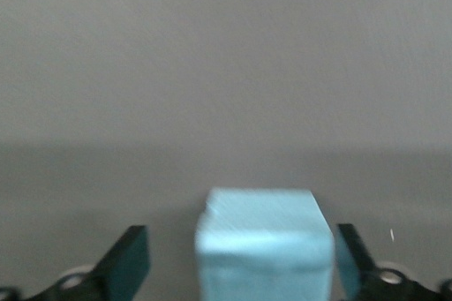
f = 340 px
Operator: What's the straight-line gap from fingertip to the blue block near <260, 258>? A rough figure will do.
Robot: approximately 0.01 metres
